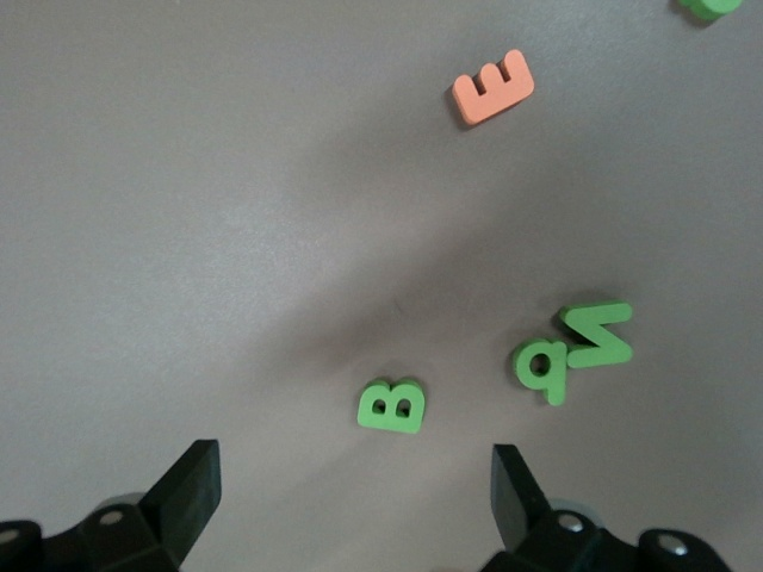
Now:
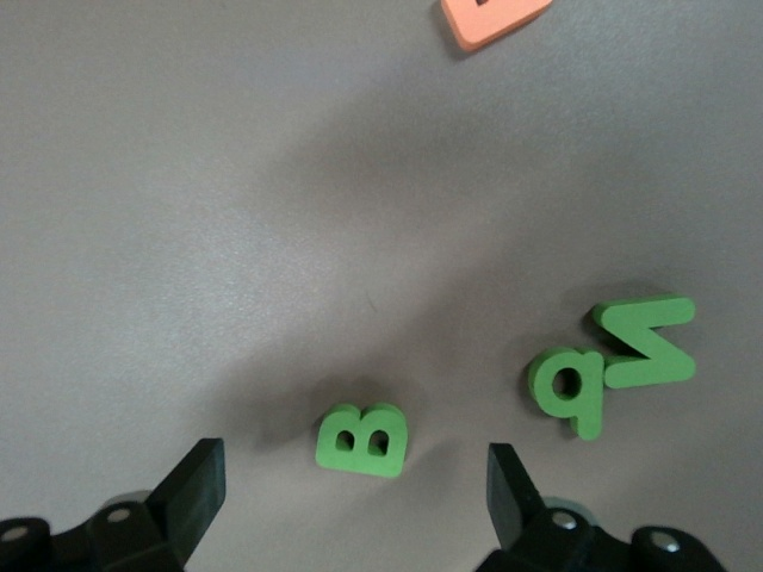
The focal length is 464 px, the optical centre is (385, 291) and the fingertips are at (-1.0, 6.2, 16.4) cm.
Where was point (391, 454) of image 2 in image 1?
[412, 416]
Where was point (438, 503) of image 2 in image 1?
[447, 454]
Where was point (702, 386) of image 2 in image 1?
[637, 366]
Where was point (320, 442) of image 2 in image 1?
[360, 408]
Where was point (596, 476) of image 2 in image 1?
[561, 432]
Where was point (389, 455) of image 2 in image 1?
[411, 417]
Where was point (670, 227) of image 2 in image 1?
[616, 250]
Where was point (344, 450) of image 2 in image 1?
[378, 413]
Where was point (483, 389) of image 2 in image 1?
[479, 368]
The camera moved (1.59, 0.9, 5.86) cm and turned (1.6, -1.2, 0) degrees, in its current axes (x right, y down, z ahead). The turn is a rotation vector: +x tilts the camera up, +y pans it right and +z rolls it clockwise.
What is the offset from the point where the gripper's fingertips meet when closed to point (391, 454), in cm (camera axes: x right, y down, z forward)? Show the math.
Same point in image 1: (412, 416)
Lens distortion: small
Without the rotation = (412, 416) rotated by (-1.6, 1.2, 0) degrees = (422, 430)
Parallax in x = 422 - 391 = 31 px
Pixels from centre = 422 - 385 = 37 px
Depth = (focal length × move right - pixels from centre × move ahead) / parallax = (464 × 1.59 - 37 × 5.86) / 31 = (737.76 - 216.82) / 31 = 520.94 / 31 = 16.8 cm
Right of the camera = (x - centre x) × depth / focal length = (391 - 385) × 16.8 / 464 = 0.2 cm
Down from the camera = (y - centre y) × depth / focal length = (454 - 291) × 16.8 / 464 = 5.9 cm
Offset = (right, down, depth) - fingertips = (0.2, 5.9, 16.8) - (-1.0, 6.2, 16.4) = (1.2, -0.3, 0.4) cm
If I closed now, would that point be between the fingertips? yes
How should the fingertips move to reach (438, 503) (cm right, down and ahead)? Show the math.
Same point in image 1: (447, 454)
Lens distortion: small
Without the rotation = (447, 454) rotated by (-1.6, 1.2, 0) degrees = (458, 469)
Parallax in y = 469 - 503 = -34 px
Pixels from centre = 469 - 291 = 178 px
Depth = (focal length × move down - pixels from centre × move ahead) / parallax = (464 × 0.9 - 178 × 5.86) / (-34) = (417.6 - 1043.08) / (-34) = -625.48 / (-34) = 18.4 cm
Right of the camera = (x - centre x) × depth / focal length = (438 - 385) × 18.4 / 464 = 2.1 cm
Down from the camera = (y - centre y) × depth / focal length = (503 - 291) × 18.4 / 464 = 8.4 cm
Offset = (right, down, depth) - fingertips = (2.1, 8.4, 18.4) - (-1.0, 6.2, 16.4) = (3.1, 2.2, 2.0) cm
If I closed now, would that point be between the fingertips? no
